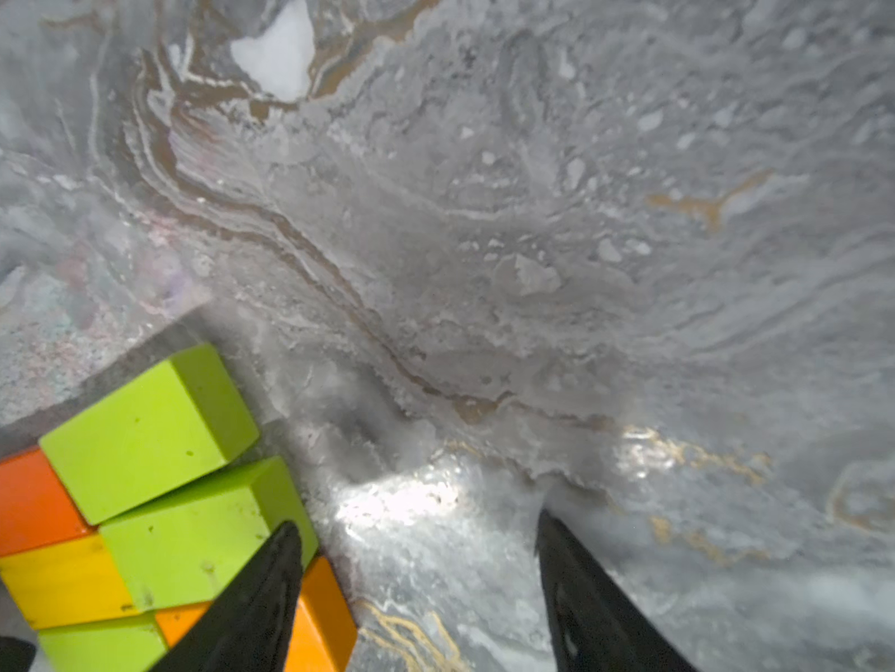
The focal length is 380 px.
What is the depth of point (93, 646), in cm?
12.8
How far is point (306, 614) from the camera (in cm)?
10.2
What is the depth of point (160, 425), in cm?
9.9
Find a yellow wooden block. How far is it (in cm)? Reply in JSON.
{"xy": [65, 584], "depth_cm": 12.3}
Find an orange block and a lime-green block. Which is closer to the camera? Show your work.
Orange block: at (9, 505), depth ~ 11.9 cm
Lime-green block: at (173, 425), depth ~ 9.8 cm
Comparison: 9.8 < 11.9
Closer: lime-green block
